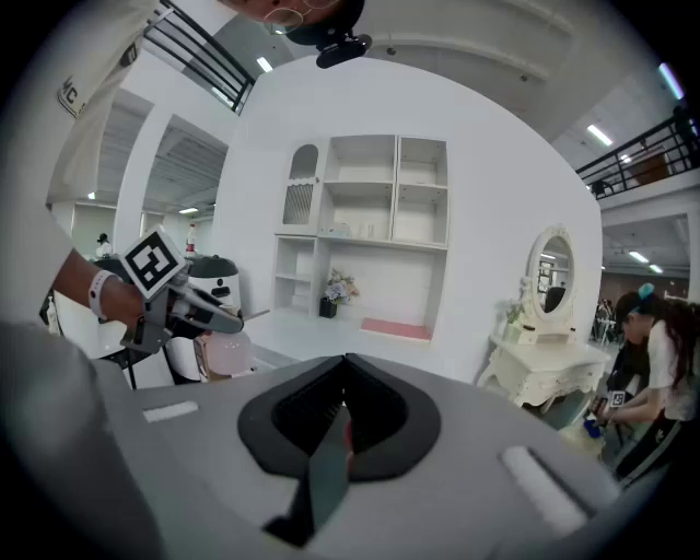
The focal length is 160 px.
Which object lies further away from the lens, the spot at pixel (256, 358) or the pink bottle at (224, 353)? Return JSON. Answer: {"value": "spot at pixel (256, 358)"}
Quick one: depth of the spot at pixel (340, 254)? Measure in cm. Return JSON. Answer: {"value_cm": 113.3}
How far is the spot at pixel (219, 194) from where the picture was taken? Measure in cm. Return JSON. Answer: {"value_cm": 140.0}
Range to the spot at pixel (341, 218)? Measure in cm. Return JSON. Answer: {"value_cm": 109.3}
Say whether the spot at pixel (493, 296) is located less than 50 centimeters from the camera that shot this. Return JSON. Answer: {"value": false}
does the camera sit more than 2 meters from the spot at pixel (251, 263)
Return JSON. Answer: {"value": false}
